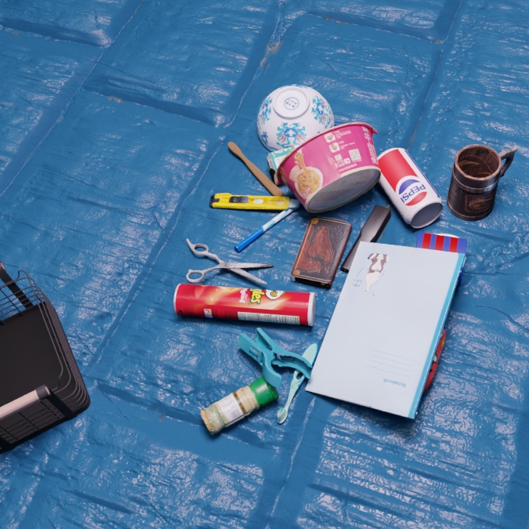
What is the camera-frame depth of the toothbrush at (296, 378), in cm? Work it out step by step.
Edges: (315, 342), (278, 423)
Real size across the view ≈ 13.1 cm
Apparent size = √((315 − 278)² + (423 − 342)²) = 89 px
Focal length ≈ 720 px
Distance from the camera = focal length × real size / apparent size = 720 × 13.1 / 89 = 106.0 cm
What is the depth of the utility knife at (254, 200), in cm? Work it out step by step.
Edges: (210, 199), (297, 204)
Real size across the view ≈ 15.1 cm
Apparent size = √((297 − 210)² + (204 − 199)²) = 87 px
Distance from the camera = focal length × real size / apparent size = 720 × 15.1 / 87 = 125.0 cm
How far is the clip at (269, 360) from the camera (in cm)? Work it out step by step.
Edges: (240, 334), (308, 378)
Real size across the view ≈ 12.0 cm
Apparent size = √((308 − 240)² + (378 − 334)²) = 81 px
Distance from the camera = focal length × real size / apparent size = 720 × 12.0 / 81 = 106.7 cm
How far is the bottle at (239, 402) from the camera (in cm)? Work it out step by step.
Edges: (204, 424), (272, 386)
Real size across the view ≈ 11.2 cm
Apparent size = √((272 − 204)² + (424 − 386)²) = 78 px
Distance from the camera = focal length × real size / apparent size = 720 × 11.2 / 78 = 103.4 cm
